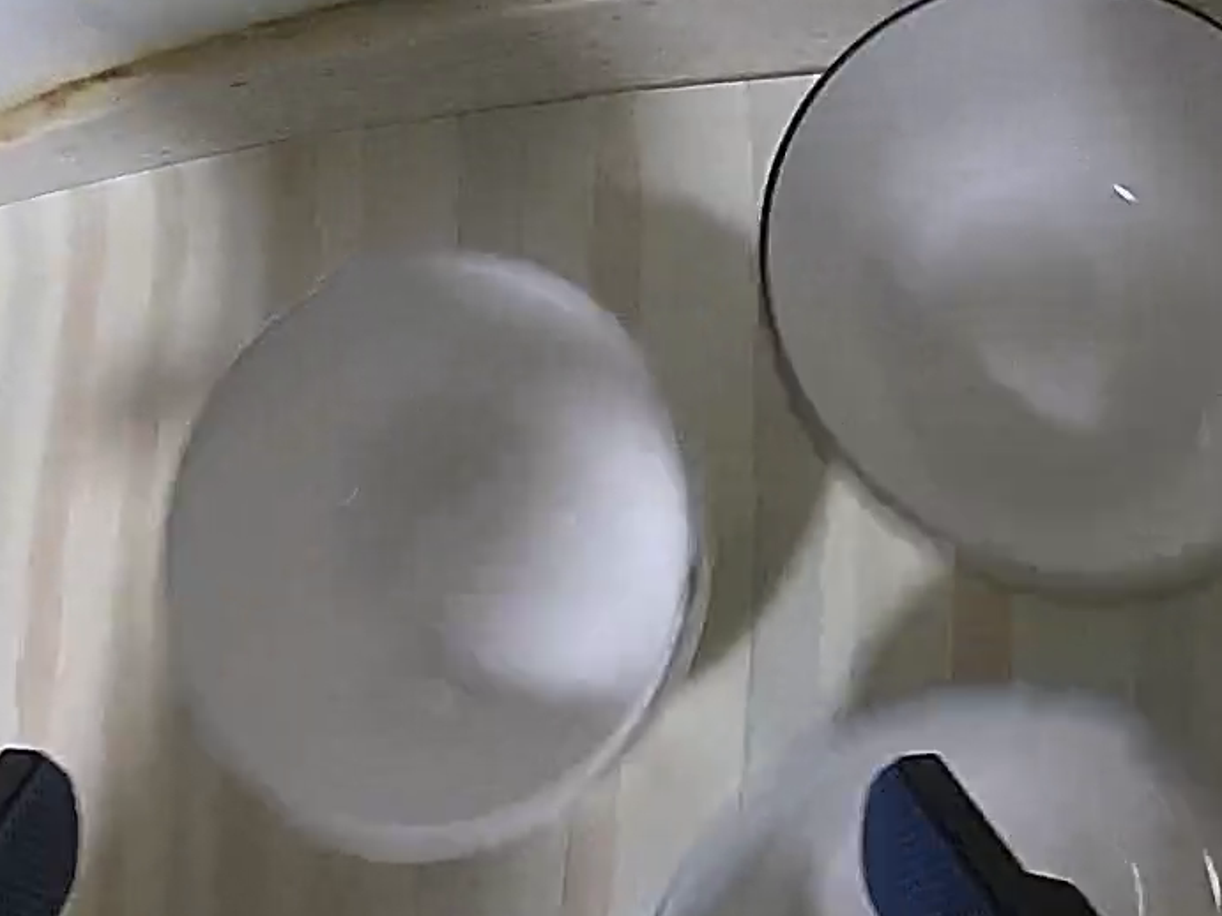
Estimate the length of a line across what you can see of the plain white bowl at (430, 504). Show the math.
True span ≈ 12.6 cm
Opposite edges: (245, 778), (617, 324)
Span in pixels = √((617 − 245)² + (778 − 324)²) = 587 px
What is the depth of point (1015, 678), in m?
0.215
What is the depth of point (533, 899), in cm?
24.8
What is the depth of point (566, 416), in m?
0.258
